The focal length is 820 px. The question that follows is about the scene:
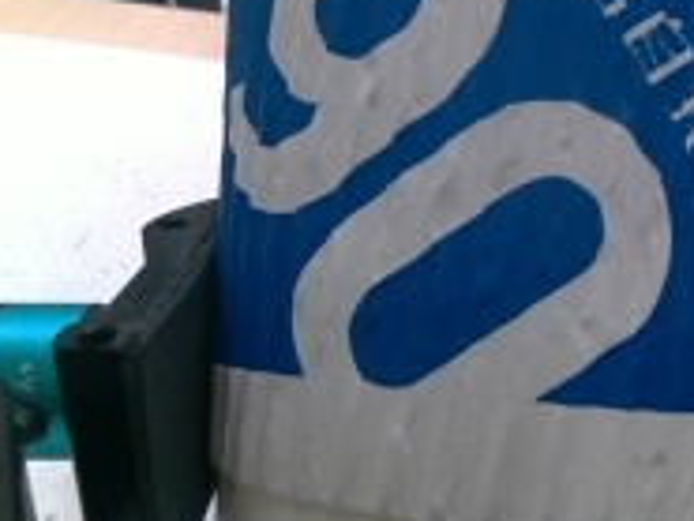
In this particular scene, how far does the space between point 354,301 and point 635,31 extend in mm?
33

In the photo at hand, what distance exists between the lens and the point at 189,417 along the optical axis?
3.23 inches

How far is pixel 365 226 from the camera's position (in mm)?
72

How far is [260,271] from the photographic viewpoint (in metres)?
0.078

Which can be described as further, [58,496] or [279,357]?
[58,496]

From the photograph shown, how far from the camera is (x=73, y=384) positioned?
0.074 m

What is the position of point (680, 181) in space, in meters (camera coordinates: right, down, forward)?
(0.029, -0.007, 0.067)

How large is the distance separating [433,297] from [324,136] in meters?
0.017

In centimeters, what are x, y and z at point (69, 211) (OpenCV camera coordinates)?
(-11.6, -2.1, 35.6)

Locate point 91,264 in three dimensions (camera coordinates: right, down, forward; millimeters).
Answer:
(-98, 1, 328)

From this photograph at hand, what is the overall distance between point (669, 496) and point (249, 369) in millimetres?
40

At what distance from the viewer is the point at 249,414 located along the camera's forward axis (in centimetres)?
7.9

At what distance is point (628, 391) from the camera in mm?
68

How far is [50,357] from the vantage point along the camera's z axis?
8.5 cm

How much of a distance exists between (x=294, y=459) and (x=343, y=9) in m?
0.041

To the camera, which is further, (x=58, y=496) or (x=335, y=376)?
(x=58, y=496)

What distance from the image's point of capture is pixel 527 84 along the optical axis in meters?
0.067

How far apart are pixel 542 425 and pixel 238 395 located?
3.0 cm

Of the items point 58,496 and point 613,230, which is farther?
point 58,496

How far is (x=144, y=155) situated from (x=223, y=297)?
0.327 m

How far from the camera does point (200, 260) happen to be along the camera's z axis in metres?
0.086
